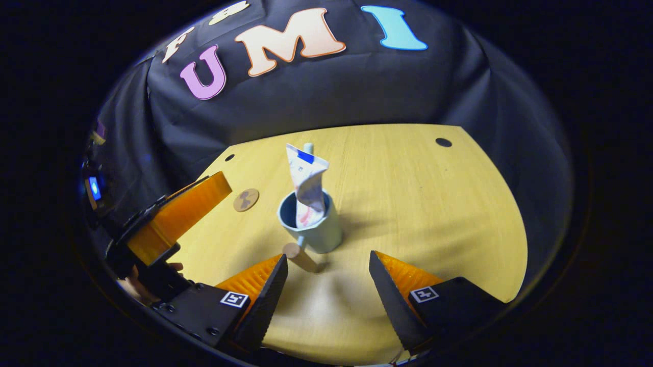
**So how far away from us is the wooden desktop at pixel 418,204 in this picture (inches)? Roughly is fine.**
11 inches

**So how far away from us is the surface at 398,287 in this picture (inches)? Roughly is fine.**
3 inches

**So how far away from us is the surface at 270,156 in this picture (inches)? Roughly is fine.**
22 inches

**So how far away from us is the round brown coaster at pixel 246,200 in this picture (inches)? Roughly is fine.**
16 inches

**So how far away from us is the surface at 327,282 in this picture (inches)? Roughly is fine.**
9 inches

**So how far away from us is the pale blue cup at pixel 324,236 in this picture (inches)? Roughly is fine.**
9 inches

